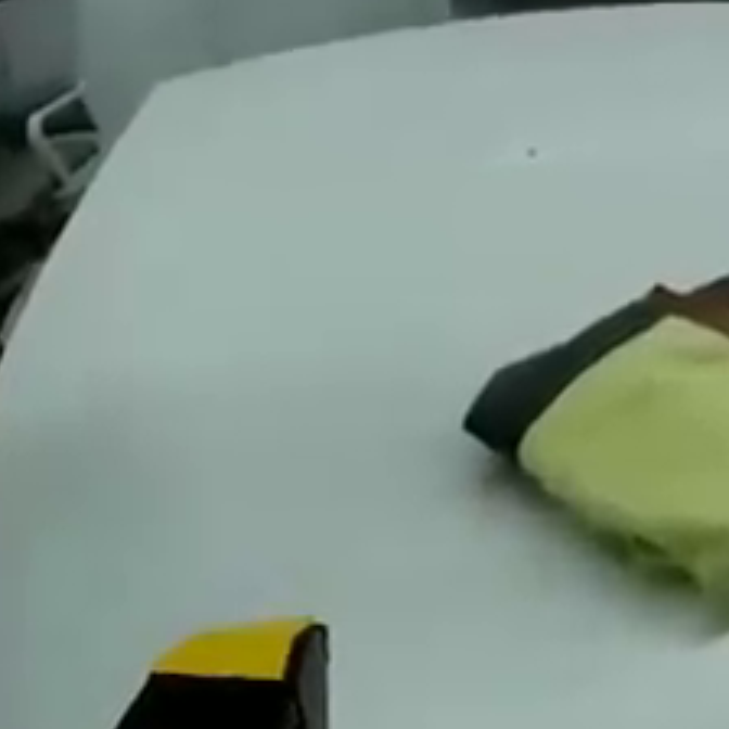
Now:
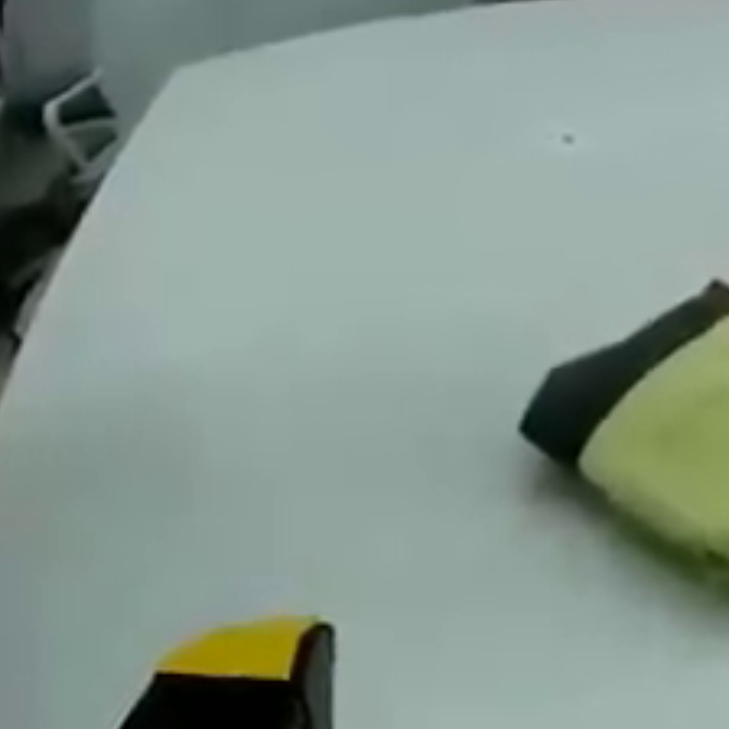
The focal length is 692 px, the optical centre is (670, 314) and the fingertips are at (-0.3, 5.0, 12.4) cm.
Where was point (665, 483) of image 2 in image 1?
[596, 473]
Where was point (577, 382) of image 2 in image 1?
[523, 380]
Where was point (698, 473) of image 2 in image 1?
[628, 464]
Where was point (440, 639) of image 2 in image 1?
[389, 625]
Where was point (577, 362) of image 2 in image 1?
[524, 362]
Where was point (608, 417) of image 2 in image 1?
[545, 412]
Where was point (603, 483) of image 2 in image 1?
[539, 473]
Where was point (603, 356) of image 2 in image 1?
[549, 356]
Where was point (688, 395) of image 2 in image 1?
[620, 391]
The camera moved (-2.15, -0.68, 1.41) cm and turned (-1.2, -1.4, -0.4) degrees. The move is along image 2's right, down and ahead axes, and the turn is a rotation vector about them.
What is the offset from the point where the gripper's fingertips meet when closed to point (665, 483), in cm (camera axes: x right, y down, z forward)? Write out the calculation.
In image 1: (596, 473)
Lens distortion: small
With the camera's turn undone = (596, 473) rotated by (1.2, 1.4, 0.4) degrees = (612, 457)
Disparity in x = 612 − 665 = -53 px
Pixels from centre = 612 − 670 = -58 px
Depth = (focal length × move right − pixels from centre × move ahead) ÷ disparity = (692 × (-2.15) − (-58) × 1.41) ÷ (-53) = (-1487.8 − (-81.78)) ÷ (-53) = -1406.02 ÷ (-53) = 26.5 cm
Right of the camera = (x − centre x) × depth ÷ focal length = (665 − 670) × 26.5 ÷ 692 = -0.2 cm
Down from the camera = (y − centre y) × depth ÷ focal length = (483 − 314) × 26.5 ÷ 692 = 6.5 cm
From the fingertips = (right, down, depth) − fingertips = (-0.2, 6.5, 26.5) − (-0.3, 5.0, 12.4) = (0.1, 1.5, 14.1) cm
Between the fingers? no
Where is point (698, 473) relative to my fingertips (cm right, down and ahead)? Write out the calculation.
In image 1: (628, 464)
Lens distortion: small
With the camera's turn undone = (628, 464) rotated by (1.2, 1.4, 0.4) degrees = (644, 448)
Disparity in x = 644 − 698 = -54 px
Pixels from centre = 644 − 670 = -26 px
Depth = (focal length × move right − pixels from centre × move ahead) ÷ disparity = (692 × (-2.15) − (-26) × 1.41) ÷ (-54) = (-1487.8 − (-36.66)) ÷ (-54) = -1451.14 ÷ (-54) = 26.9 cm
Right of the camera = (x − centre x) × depth ÷ focal length = (698 − 670) × 26.9 ÷ 692 = 1.1 cm
Down from the camera = (y − centre y) × depth ÷ focal length = (473 − 314) × 26.9 ÷ 692 = 6.2 cm
From the fingertips = (right, down, depth) − fingertips = (1.1, 6.2, 26.9) − (-0.3, 5.0, 12.4) = (1.4, 1.2, 14.5) cm
Between the fingers? no
